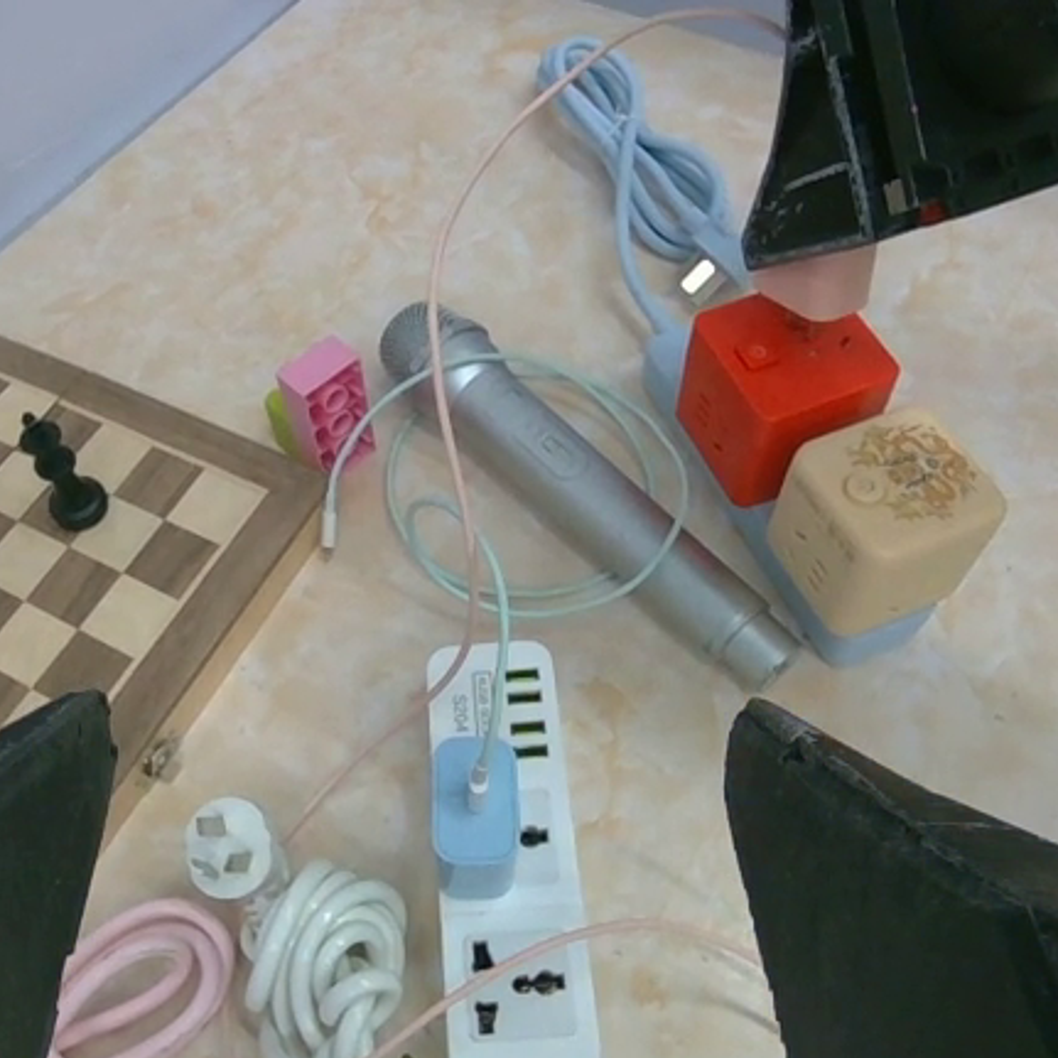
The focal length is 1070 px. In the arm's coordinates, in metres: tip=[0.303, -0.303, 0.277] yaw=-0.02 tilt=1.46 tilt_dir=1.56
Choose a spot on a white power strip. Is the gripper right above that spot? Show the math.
White power strip: pixel (524, 1029)
Spot straight below the gripper: (487, 1047)
Error right in the picture ≈ 0.013 m
Error up in the picture ≈ 0.005 m
Picture right, in the arm's axes = (cos(yaw), sin(yaw)) = (cos(-0.02), sin(-0.02)) = (1.000, -0.020)
Picture up, in the arm's axes = (-sin(yaw), cos(yaw)) = (0.020, 1.000)
Move = error right × picture right + error up × picture up = 0.013 × (1.000, -0.020) + 0.005 × (0.020, 1.000) = (0.013, 0.005) m
Goal = tip + move = (0.303, -0.303) + (0.013, 0.005) = (0.316, -0.298) m
Length of the move = √(0.013² + 0.005²) = 0.014 m
Lined up (within 0.02 m)? 0.014 < 0.02, so yes
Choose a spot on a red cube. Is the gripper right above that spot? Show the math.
Red cube: pixel (791, 379)
Spot straight below the gripper: (487, 1047)
Error right in the picture ≈ 0.129 m
Error up in the picture ≈ 0.224 m
Picture right, in the arm's axes = (cos(yaw), sin(yaw)) = (cos(-0.02), sin(-0.02)) = (1.000, -0.020)
Picture up, in the arm's axes = (-sin(yaw), cos(yaw)) = (0.020, 1.000)
Move = error right × picture right + error up × picture up = 0.129 × (1.000, -0.020) + 0.224 × (0.020, 1.000) = (0.133, 0.221) m
Goal = tip + move = (0.303, -0.303) + (0.133, 0.221) = (0.436, -0.082) m
Length of the move = √(0.133² + 0.221²) = 0.258 m
Lined up (within 0.02 m)? 0.258 ≥ 0.02, so no
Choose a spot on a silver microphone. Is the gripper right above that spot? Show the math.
Silver microphone: pixel (610, 521)
Spot straight below the gripper: (487, 1047)
Error right in the picture ≈ 0.060 m
Error up in the picture ≈ 0.200 m
Picture right, in the arm's axes = (cos(yaw), sin(yaw)) = (cos(-0.02), sin(-0.02)) = (1.000, -0.020)
Picture up, in the arm's axes = (-sin(yaw), cos(yaw)) = (0.020, 1.000)
Move = error right × picture right + error up × picture up = 0.060 × (1.000, -0.020) + 0.200 × (0.020, 1.000) = (0.064, 0.199) m
Goal = tip + move = (0.303, -0.303) + (0.064, 0.199) = (0.367, -0.104) m
Length of the move = √(0.064² + 0.199²) = 0.209 m
Lined up (within 0.02 m)? 0.209 ≥ 0.02, so no
